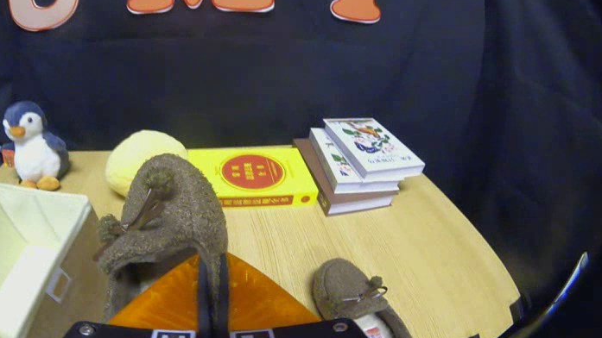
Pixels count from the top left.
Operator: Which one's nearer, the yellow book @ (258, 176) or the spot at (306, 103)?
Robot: The yellow book @ (258, 176) is nearer.
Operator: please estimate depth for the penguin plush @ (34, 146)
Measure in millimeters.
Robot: Close to 374 mm.
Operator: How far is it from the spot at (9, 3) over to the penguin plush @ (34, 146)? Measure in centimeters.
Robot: Roughly 52.8 cm in a straight line.
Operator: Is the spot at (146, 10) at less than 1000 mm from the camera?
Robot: Yes.
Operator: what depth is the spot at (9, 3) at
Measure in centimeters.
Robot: It's roughly 30.7 cm from the lens.
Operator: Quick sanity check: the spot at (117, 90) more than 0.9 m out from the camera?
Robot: No.
